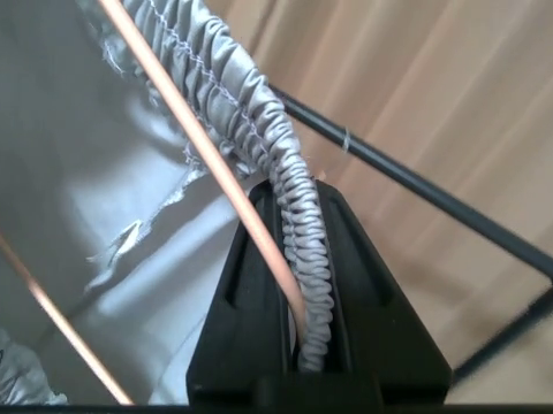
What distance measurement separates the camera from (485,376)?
3.053ft

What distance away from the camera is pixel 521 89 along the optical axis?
2.002ft

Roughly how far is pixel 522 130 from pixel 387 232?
1.016 feet

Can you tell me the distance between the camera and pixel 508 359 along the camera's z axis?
2.886 feet

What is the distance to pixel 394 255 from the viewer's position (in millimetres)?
831

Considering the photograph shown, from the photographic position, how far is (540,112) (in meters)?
0.617

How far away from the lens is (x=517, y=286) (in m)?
0.782

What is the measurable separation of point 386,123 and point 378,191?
0.473ft

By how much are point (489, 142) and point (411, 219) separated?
0.205m

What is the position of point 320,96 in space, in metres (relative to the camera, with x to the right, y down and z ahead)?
(0.084, -0.213, 0.719)

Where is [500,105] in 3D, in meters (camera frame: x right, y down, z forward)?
(0.373, -0.170, 0.631)

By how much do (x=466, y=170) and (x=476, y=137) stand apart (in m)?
0.065

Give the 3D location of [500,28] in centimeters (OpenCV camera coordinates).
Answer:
(34.7, -27.8, 58.5)

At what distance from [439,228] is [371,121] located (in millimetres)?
262

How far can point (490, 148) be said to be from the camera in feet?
2.187

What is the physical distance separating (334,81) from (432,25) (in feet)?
0.594

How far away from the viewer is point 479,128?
0.658 meters

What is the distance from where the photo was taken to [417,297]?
86.4 cm
